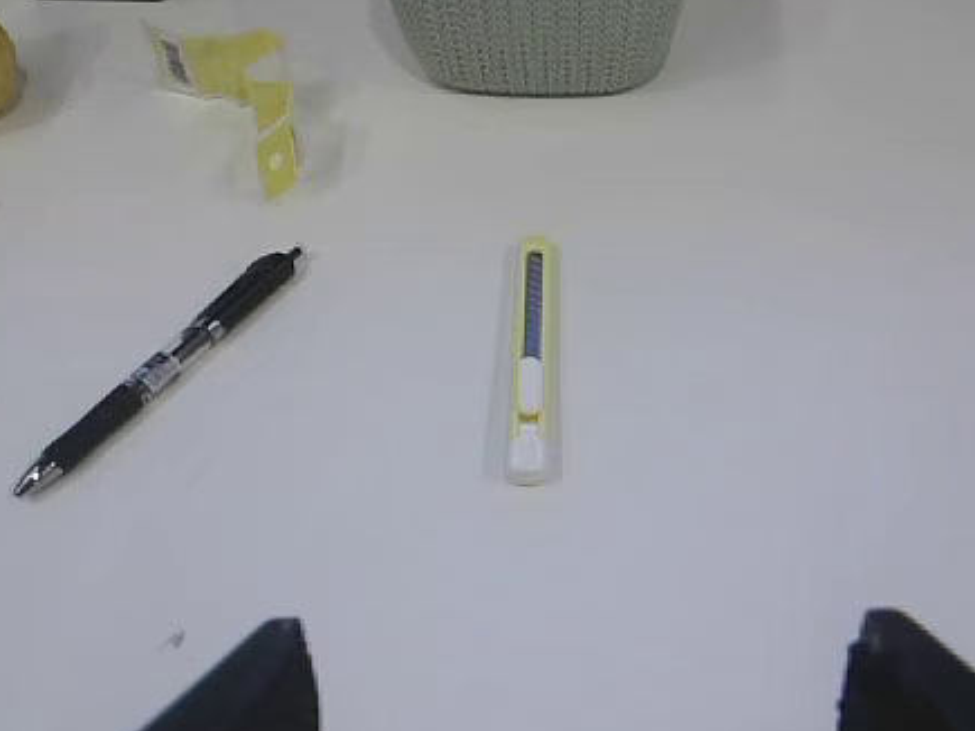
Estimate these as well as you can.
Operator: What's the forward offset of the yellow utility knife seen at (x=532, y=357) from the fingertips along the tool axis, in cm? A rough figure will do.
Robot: 29 cm
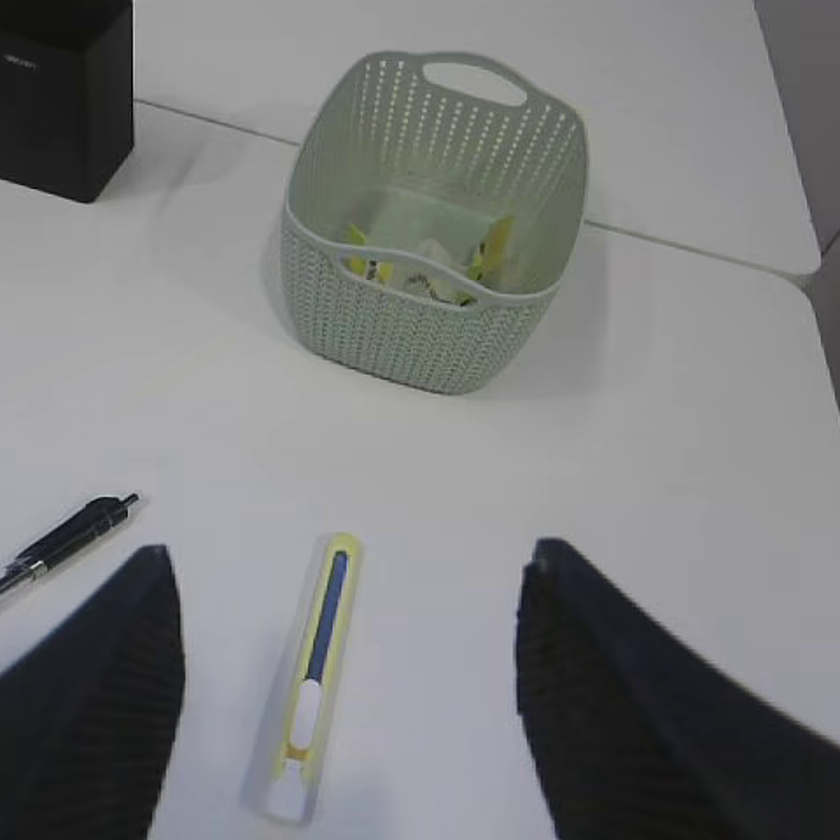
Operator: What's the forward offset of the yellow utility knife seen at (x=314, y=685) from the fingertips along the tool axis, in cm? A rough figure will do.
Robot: 17 cm
